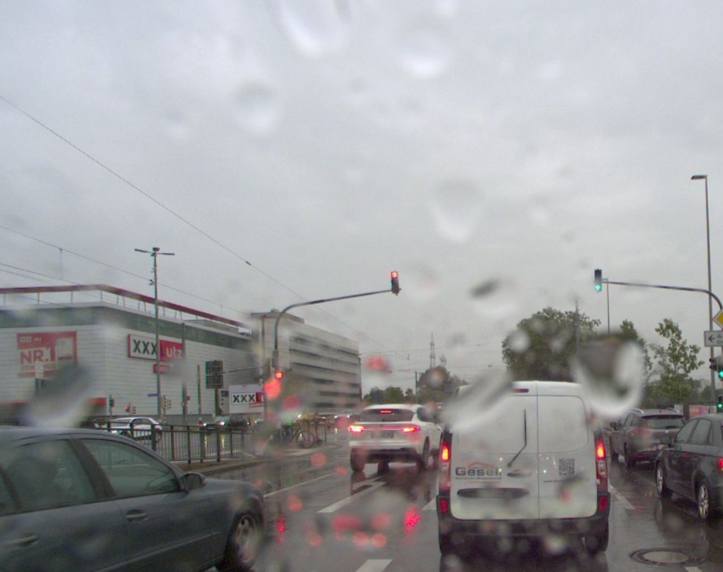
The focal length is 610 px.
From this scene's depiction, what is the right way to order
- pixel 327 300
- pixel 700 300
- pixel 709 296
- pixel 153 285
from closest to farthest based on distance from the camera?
pixel 700 300 < pixel 327 300 < pixel 709 296 < pixel 153 285

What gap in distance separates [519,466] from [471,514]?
2.13 feet

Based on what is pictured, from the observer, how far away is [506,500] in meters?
5.44

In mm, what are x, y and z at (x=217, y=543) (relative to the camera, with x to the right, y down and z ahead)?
(-1222, 2194, 5479)

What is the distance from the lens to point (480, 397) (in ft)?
18.9

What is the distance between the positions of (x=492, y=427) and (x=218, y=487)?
2.48 m

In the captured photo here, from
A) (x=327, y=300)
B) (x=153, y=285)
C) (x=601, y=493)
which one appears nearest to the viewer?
(x=601, y=493)

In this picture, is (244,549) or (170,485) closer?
(170,485)

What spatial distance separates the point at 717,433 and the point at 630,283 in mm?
16365

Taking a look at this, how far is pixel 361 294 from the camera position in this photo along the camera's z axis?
2446 centimetres

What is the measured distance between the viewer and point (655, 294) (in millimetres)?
21582

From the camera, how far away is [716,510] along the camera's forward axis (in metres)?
6.27

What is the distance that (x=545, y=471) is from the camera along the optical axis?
5419 mm

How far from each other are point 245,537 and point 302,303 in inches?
752

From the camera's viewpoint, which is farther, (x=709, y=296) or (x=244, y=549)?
(x=709, y=296)

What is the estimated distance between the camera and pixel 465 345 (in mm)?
5840

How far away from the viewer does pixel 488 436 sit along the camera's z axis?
5.63 meters

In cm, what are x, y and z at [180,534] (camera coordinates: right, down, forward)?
(-134, 186, 490)

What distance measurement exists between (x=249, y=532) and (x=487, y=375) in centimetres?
269

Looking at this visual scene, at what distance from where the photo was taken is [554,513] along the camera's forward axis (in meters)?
5.29

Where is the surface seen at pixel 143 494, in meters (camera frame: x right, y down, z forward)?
(-1.61, 1.59, 5.05)

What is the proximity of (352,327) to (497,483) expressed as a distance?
9.48m
